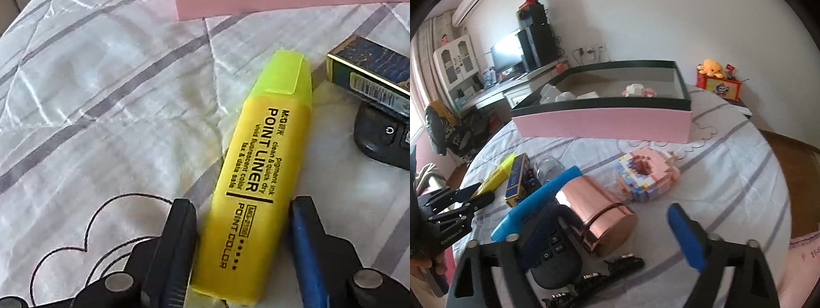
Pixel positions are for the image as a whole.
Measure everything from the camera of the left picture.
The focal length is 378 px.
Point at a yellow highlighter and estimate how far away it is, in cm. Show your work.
Location: (257, 179)
Endpoints: (223, 165), (295, 188)
Size in pixels = sqrt((295 - 223)^2 + (188 - 165)^2) = 76 px
Real size ≈ 2.4 cm
Depth = focal length * real size / size in pixels = 378 * 2.4 / 76 = 11.9 cm
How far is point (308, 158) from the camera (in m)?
0.135
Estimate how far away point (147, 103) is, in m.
0.158
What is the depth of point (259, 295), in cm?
9.9
